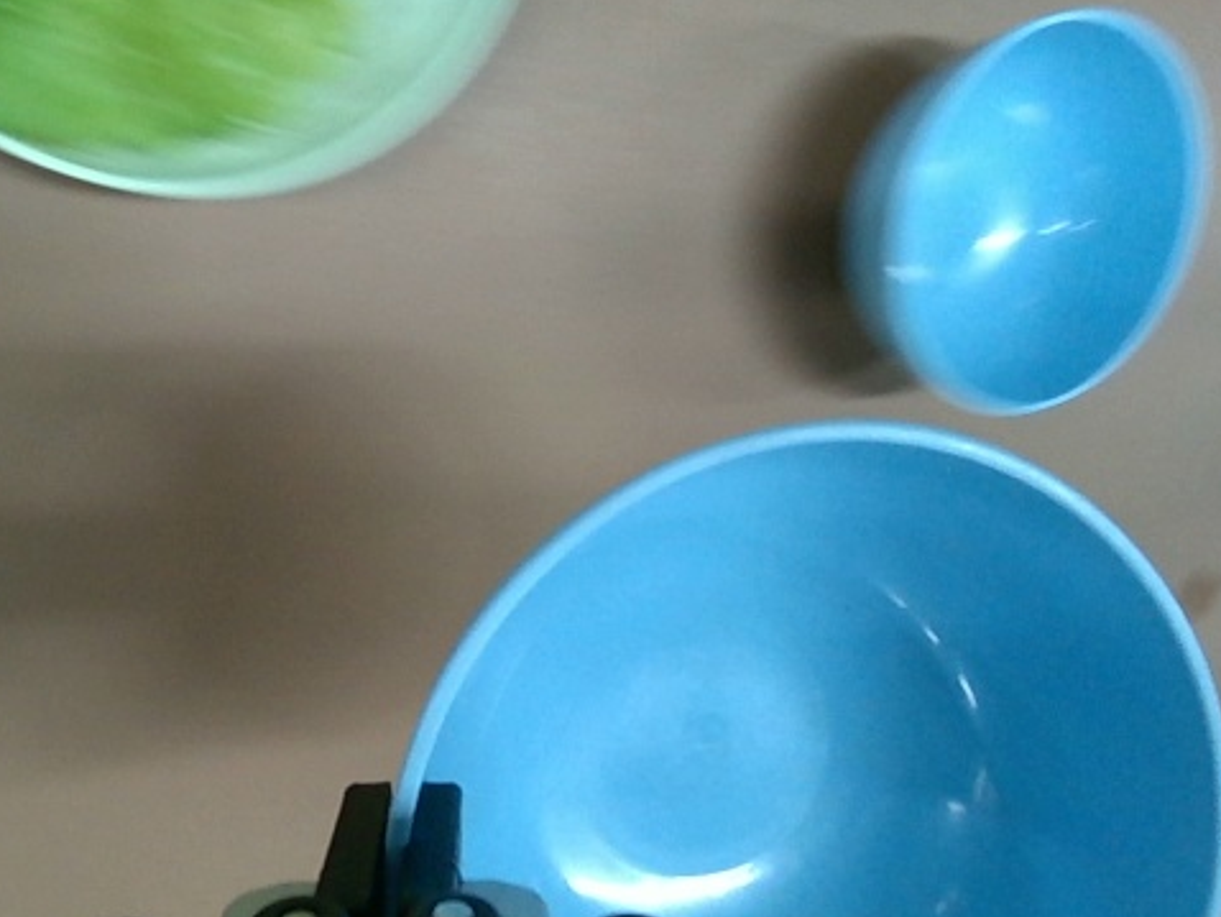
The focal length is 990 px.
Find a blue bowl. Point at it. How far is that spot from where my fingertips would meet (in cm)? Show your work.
Where the fingertips would meet: at (403, 840), depth ≈ 16.4 cm
Blue bowl: at (1028, 197), depth ≈ 37.7 cm
Ahead = object depth - fingertip depth = 37.7 - 16.4 = 21.3 cm
Right of the fingertips ≈ 22.7 cm
Down from the fingertips ≈ -16.5 cm
Distance = √(ahead² + right² + down²) = √(21.3² + 22.7² + (-16.5)²) = 35.2 cm
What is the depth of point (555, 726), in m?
0.183
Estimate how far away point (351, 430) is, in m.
0.335
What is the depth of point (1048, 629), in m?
0.171
